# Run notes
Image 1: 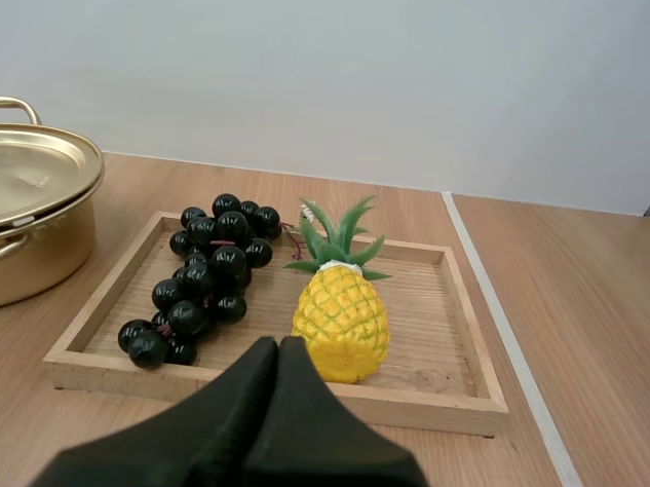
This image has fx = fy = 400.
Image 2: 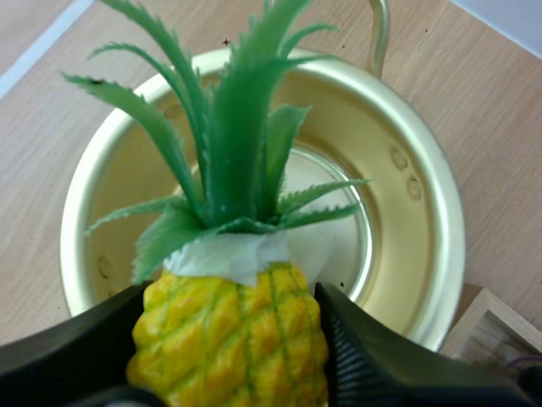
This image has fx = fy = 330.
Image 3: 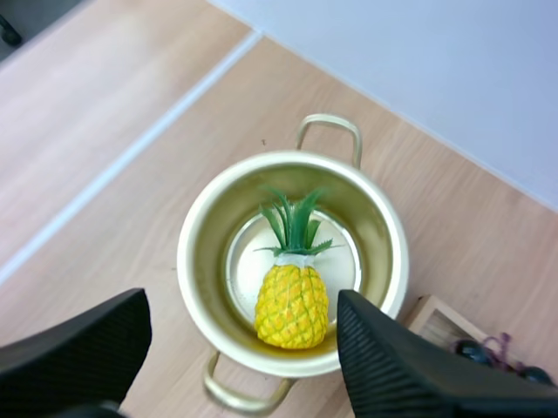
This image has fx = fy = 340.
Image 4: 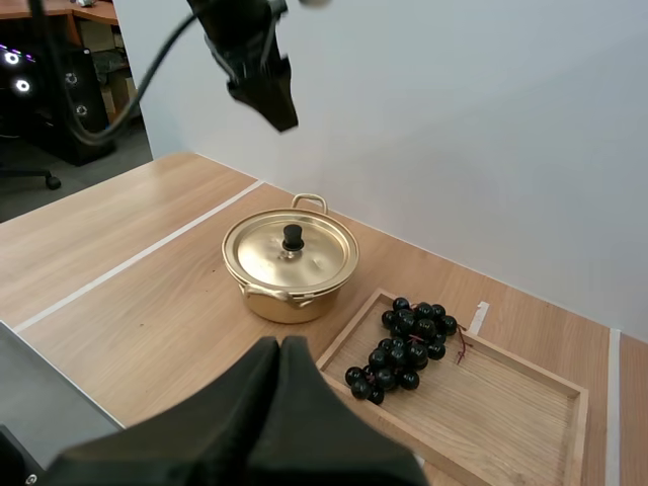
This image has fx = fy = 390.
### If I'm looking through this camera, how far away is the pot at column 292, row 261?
0.472 m

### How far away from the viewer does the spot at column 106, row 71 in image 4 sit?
2.282 m

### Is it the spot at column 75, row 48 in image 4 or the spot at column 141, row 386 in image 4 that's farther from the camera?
The spot at column 75, row 48 in image 4

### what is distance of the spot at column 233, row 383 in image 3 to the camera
0.281 m

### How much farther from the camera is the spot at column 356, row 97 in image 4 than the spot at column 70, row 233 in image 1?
0.279 m

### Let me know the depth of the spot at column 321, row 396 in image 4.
0.079 m

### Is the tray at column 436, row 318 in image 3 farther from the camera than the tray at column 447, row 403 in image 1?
Yes

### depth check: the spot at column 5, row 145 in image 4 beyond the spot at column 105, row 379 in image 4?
Yes

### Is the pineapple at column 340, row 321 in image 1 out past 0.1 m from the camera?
Yes

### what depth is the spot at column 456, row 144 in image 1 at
0.455 m

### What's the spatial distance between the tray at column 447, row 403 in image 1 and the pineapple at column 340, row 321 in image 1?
0.079 m

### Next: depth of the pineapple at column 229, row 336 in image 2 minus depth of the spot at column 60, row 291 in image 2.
-0.130 m

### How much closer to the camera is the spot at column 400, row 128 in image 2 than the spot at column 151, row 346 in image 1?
0.079 m

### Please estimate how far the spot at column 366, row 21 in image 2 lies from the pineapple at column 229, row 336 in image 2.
0.225 m

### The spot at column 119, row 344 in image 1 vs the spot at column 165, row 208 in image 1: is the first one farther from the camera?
No

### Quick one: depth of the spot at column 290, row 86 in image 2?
0.152 m

